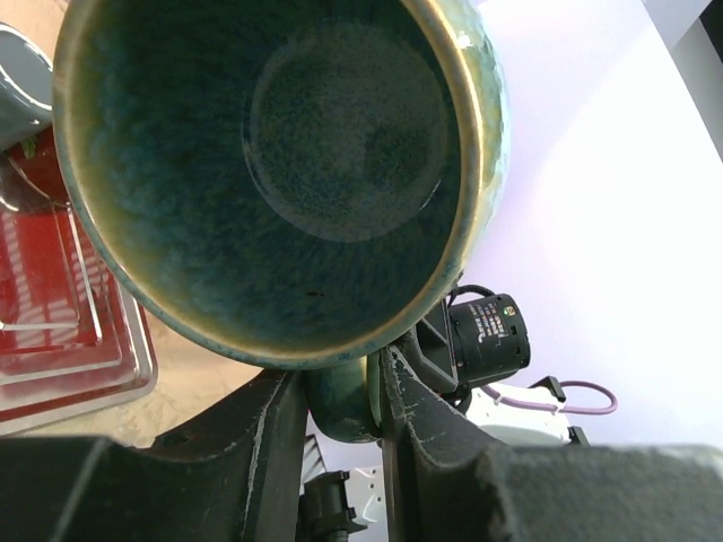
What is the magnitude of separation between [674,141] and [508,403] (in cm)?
69.1

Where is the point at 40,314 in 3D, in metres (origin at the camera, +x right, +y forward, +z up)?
(-0.302, 0.400, -0.037)

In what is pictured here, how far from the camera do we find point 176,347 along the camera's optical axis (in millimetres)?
584

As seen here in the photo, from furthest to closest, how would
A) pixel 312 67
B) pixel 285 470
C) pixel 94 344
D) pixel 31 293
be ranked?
pixel 94 344, pixel 31 293, pixel 312 67, pixel 285 470

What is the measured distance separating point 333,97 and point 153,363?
0.485 m

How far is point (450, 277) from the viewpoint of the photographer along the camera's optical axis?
0.090 m

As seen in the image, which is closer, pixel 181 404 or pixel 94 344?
pixel 94 344

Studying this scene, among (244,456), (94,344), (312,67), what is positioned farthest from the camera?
(94,344)

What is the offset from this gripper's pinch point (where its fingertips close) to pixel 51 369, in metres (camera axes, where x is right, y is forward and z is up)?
(-0.277, 0.243, -0.061)

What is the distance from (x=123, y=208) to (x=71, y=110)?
25 mm

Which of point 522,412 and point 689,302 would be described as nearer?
point 522,412

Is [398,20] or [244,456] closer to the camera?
[244,456]

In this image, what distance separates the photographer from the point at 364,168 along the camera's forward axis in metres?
0.133

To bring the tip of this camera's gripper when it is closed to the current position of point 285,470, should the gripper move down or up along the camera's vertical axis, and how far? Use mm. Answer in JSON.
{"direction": "down", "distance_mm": 17}

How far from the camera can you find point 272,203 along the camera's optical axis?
141 mm

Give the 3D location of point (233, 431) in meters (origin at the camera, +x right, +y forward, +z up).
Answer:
(-0.023, 0.074, -0.027)

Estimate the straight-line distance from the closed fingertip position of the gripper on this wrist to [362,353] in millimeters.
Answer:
49

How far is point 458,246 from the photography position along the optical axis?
8.5 centimetres

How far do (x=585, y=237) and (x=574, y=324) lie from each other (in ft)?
0.545

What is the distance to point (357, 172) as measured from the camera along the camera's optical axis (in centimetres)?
13.4

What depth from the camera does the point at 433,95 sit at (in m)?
0.119

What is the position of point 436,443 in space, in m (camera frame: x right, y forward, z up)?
(0.011, 0.068, -0.026)

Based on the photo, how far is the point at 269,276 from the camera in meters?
0.130

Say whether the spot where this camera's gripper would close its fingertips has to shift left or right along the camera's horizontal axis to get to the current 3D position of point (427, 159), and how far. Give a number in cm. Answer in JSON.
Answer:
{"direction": "right", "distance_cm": 2.5}

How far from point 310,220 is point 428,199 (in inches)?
1.49

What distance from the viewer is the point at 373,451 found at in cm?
90.3

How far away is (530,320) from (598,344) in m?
0.129
